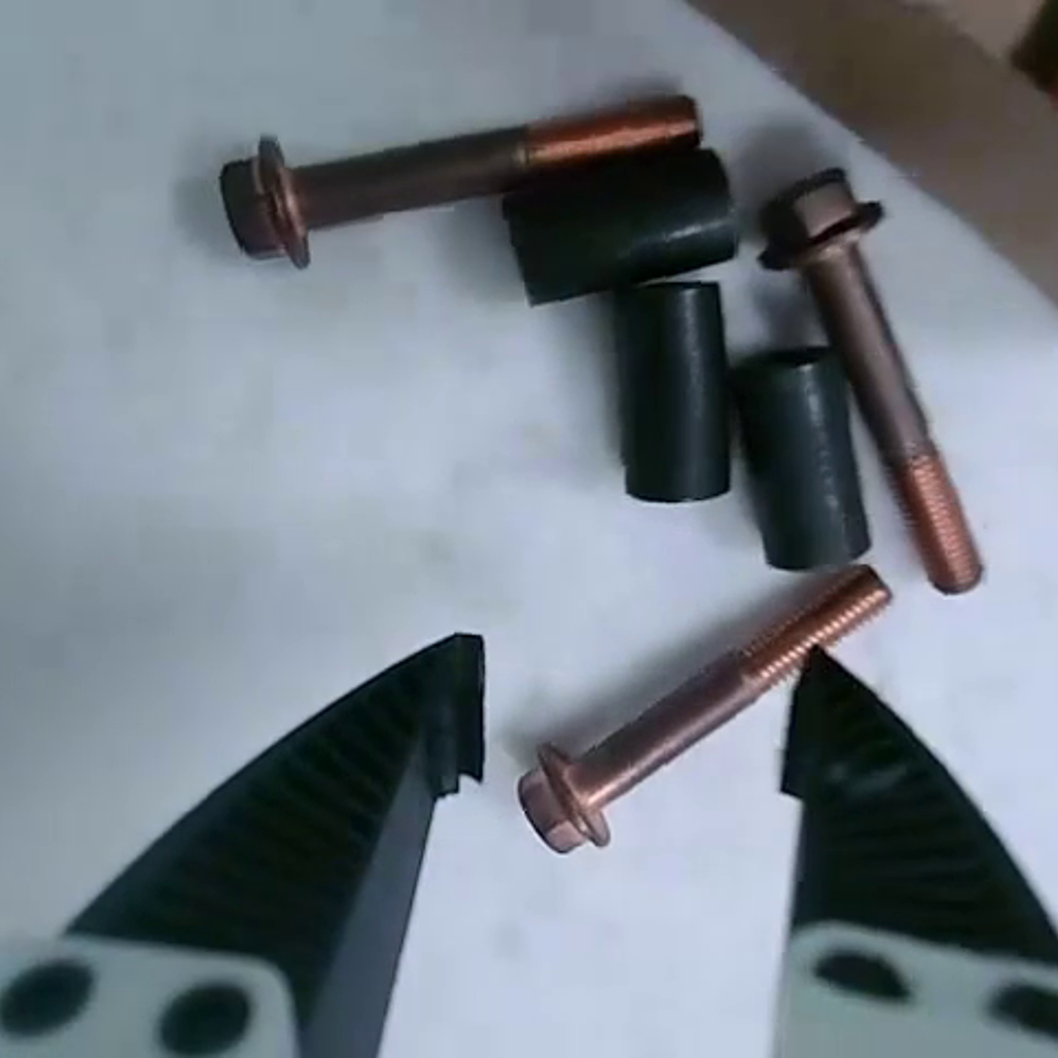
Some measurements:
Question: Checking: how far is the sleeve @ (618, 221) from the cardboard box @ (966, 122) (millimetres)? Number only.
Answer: 48

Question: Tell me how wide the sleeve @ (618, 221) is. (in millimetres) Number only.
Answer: 20

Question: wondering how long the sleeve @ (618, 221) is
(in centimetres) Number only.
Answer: 3

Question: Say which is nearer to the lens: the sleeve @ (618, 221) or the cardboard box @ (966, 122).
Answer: cardboard box

